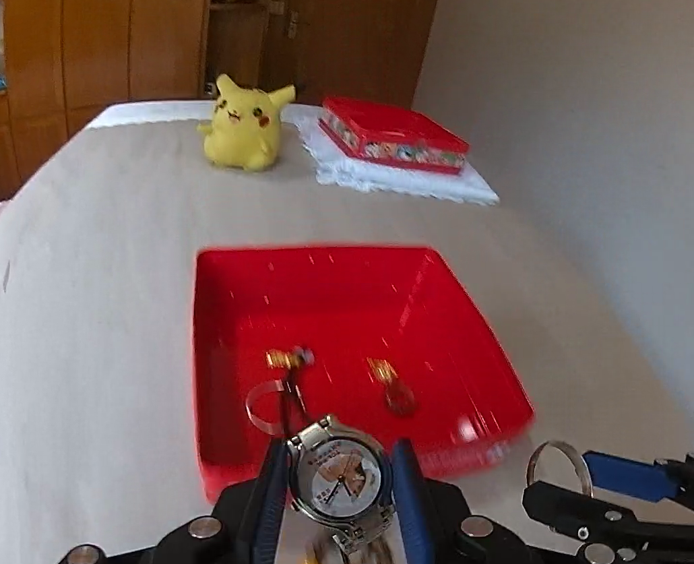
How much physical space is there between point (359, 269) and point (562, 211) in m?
1.235

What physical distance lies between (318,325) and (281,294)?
52 mm

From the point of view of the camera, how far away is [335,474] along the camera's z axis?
107 millimetres

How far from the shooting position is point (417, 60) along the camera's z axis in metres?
2.512

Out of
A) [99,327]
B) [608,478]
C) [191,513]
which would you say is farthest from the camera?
[99,327]

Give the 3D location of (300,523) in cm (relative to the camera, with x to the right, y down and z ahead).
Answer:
(-3.3, 17.0, 25.5)

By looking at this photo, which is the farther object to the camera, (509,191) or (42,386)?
(509,191)

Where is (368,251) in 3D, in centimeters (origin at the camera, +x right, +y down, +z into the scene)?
(2.3, -3.2, 43.1)

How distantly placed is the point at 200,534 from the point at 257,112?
0.632 m

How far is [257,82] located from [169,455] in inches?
90.45

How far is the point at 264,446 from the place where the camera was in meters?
0.299

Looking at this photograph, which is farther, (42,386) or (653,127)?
(653,127)

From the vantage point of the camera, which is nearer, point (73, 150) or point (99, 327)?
point (99, 327)

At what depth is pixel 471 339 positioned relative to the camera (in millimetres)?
378

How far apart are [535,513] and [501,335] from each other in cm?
33.3

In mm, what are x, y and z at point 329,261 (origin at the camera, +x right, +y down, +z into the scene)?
(-18, -21, 425)

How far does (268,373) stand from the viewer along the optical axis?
357 millimetres

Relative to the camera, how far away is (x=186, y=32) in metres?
1.628

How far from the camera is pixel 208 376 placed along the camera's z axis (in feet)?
1.104

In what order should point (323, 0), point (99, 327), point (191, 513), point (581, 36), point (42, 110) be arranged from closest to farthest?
point (191, 513) < point (99, 327) < point (581, 36) < point (42, 110) < point (323, 0)

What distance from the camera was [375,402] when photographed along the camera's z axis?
35.2 centimetres

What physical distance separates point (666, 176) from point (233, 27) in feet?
6.848

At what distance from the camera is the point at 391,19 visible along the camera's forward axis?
2294mm
